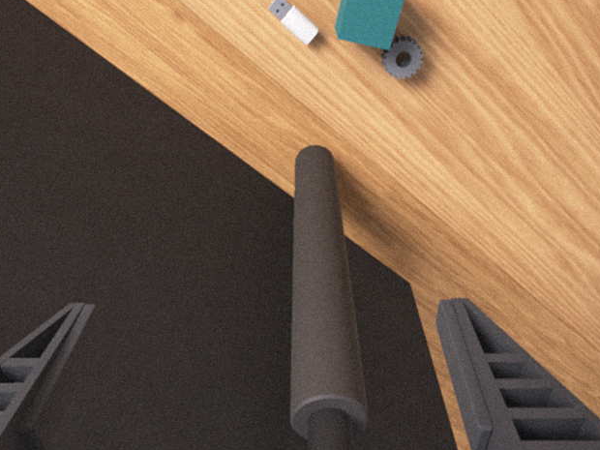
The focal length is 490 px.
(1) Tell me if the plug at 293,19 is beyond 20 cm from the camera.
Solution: Yes
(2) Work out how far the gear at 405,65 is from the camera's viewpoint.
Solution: In this image, the depth of the gear at 405,65 is roughly 34.7 cm.
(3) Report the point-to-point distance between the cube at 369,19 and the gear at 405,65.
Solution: The cube at 369,19 and the gear at 405,65 sit about 5.2 cm from each other.
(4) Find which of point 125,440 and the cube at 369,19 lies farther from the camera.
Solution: Between the cube at 369,19 and point 125,440, the one that lies farther from the camera is point 125,440.
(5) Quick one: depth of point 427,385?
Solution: In this image, the depth of point 427,385 is roughly 99.1 cm.
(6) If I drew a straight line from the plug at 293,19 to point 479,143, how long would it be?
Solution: The direct distance between the plug at 293,19 and point 479,143 works out to 17.5 cm.
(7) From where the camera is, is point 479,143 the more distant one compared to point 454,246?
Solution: No
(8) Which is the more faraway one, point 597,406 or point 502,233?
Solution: Of the two, point 597,406 and point 502,233, the farther is point 597,406.
